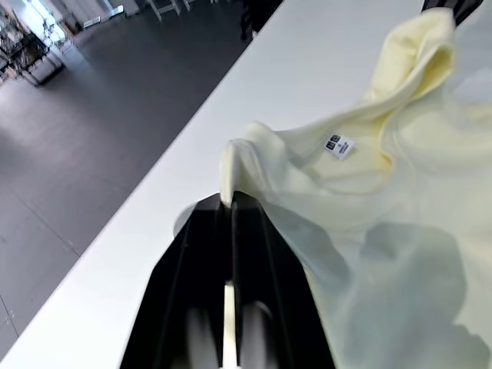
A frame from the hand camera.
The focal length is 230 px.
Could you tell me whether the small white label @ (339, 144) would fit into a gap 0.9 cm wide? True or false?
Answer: false
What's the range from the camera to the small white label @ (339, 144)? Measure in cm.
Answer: about 19.9 cm
